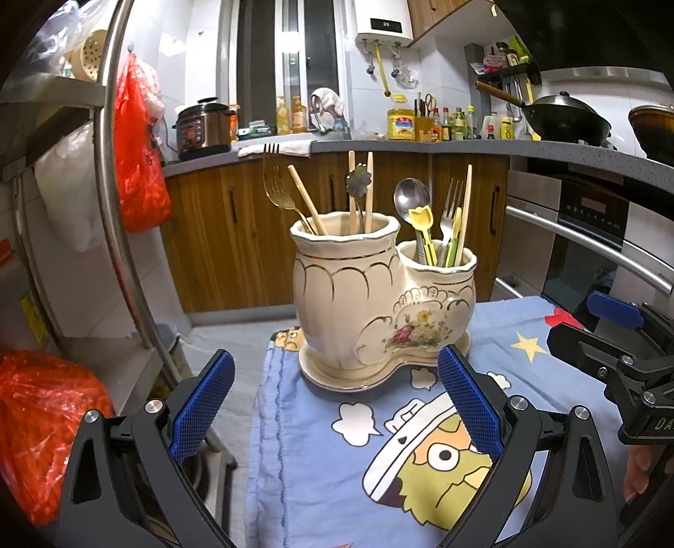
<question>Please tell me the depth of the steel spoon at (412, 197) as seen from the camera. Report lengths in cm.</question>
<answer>about 25.9 cm</answer>
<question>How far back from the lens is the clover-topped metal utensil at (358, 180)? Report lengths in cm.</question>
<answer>about 20.4 cm</answer>
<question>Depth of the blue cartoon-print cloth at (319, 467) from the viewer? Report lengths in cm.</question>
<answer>about 16.0 cm</answer>
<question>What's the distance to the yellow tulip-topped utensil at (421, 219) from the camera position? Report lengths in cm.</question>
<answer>about 25.6 cm</answer>
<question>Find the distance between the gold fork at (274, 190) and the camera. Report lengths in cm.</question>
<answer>about 20.5 cm</answer>
